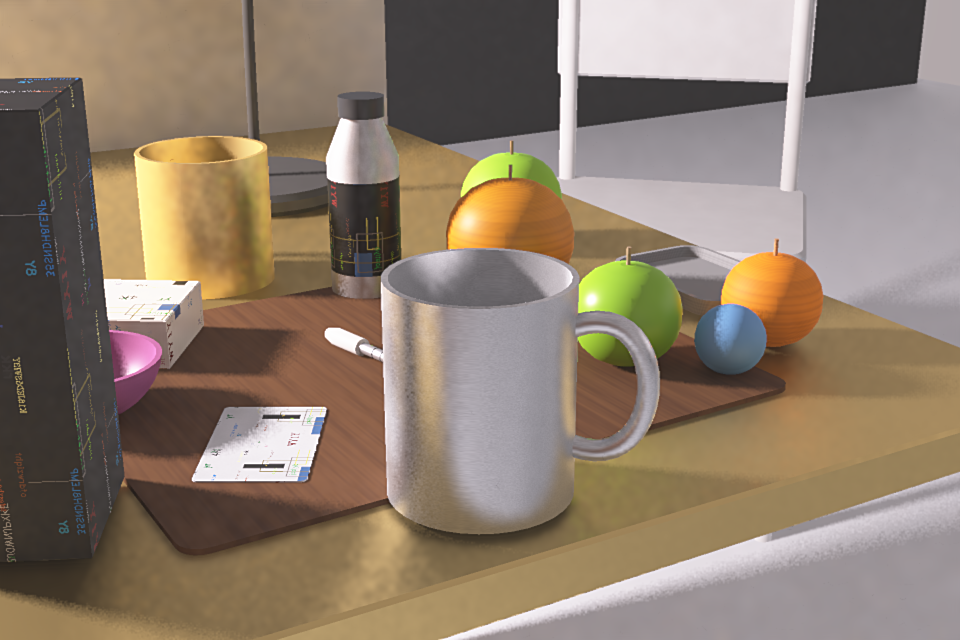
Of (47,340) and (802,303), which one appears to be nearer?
(47,340)

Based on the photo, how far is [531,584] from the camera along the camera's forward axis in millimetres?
547

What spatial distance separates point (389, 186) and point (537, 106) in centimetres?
410.3

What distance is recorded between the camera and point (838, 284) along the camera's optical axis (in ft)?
10.389

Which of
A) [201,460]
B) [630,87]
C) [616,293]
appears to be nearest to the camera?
[201,460]

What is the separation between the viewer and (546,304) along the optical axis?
531 millimetres

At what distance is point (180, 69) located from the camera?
1309mm

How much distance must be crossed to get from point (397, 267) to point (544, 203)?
258mm

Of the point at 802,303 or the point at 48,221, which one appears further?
the point at 802,303

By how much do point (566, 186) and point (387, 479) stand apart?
5.448 feet

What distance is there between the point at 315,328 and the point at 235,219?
107 millimetres

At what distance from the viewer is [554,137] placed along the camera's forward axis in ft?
15.821

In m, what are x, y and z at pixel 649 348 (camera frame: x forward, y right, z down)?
(0.555, 0.073, 0.012)

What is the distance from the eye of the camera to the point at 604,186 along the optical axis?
86.88 inches

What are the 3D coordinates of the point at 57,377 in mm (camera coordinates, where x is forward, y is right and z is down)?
(509, -167, 23)

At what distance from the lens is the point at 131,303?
752 millimetres

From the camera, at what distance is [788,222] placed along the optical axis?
198.8 cm
